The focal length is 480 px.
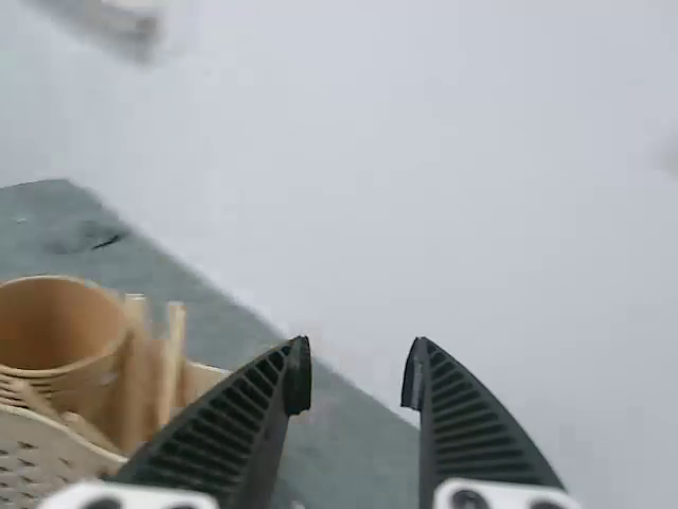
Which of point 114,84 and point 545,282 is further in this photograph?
point 114,84

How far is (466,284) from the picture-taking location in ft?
1.495

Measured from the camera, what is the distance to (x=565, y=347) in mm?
429

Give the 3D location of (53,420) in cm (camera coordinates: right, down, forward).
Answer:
(-14.8, 8.3, 24.0)

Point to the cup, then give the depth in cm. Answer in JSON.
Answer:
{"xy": [58, 319], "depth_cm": 30.1}

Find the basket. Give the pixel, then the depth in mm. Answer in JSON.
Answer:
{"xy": [42, 457], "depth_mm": 253}

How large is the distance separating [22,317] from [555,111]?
0.399 metres

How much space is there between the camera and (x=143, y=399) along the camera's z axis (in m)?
0.298

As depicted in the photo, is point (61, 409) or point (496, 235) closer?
point (61, 409)

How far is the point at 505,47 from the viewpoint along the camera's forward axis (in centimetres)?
38.2

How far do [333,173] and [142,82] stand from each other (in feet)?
0.939

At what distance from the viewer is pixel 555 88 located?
14.70 inches

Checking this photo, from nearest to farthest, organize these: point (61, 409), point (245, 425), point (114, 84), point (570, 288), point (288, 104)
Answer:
point (245, 425)
point (61, 409)
point (570, 288)
point (288, 104)
point (114, 84)

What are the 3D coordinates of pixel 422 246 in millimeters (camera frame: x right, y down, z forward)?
(72, -9, 466)

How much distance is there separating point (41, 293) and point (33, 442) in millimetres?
87

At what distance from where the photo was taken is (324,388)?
503mm

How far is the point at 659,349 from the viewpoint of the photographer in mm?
393

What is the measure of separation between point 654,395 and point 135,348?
41.0cm

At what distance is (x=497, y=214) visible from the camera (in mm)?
423
